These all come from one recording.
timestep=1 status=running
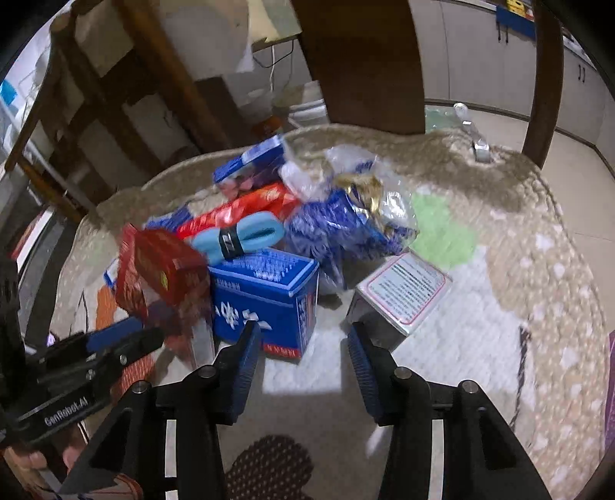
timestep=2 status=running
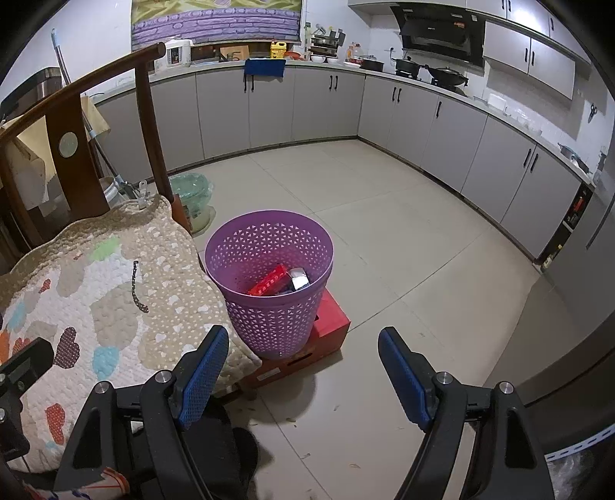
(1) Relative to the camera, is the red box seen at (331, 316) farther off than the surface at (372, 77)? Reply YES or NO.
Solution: NO
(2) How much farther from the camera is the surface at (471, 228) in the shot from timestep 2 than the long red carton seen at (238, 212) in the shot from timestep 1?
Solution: 1027 millimetres
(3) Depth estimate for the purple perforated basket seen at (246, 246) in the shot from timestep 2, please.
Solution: 471 millimetres
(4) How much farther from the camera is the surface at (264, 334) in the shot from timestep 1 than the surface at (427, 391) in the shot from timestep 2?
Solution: 60 millimetres
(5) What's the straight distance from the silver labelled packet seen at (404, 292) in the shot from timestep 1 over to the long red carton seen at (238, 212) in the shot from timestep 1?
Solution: 151 millimetres
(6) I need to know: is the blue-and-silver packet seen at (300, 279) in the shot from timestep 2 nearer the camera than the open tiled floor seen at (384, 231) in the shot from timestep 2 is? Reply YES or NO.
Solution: YES
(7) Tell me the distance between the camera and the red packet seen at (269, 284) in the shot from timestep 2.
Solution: 483 millimetres
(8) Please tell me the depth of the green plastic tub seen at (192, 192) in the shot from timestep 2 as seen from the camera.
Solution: 876 millimetres
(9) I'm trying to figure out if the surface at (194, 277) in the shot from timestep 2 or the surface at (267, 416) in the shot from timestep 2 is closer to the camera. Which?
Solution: The surface at (194, 277) in the shot from timestep 2
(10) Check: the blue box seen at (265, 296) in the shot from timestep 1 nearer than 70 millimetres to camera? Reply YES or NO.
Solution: NO
